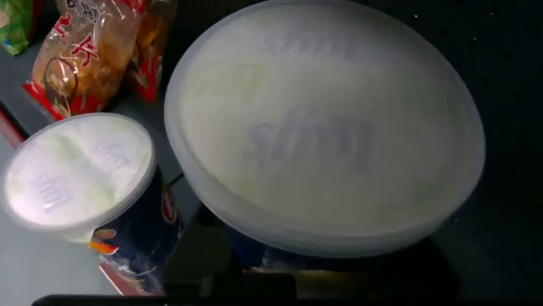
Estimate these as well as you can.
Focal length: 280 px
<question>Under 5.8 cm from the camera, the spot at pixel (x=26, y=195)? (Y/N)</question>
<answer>N</answer>
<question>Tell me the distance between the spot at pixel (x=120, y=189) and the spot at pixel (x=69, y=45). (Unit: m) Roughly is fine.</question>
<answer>Around 0.38 m, point to point.</answer>
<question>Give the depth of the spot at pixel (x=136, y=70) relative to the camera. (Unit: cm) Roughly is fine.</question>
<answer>Approximately 44 cm.</answer>
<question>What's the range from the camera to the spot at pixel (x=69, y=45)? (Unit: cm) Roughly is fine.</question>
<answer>39 cm.</answer>
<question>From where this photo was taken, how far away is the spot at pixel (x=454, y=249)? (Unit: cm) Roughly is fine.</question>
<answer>34 cm from the camera.</answer>
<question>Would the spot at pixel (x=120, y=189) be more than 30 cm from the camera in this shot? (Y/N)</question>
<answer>N</answer>
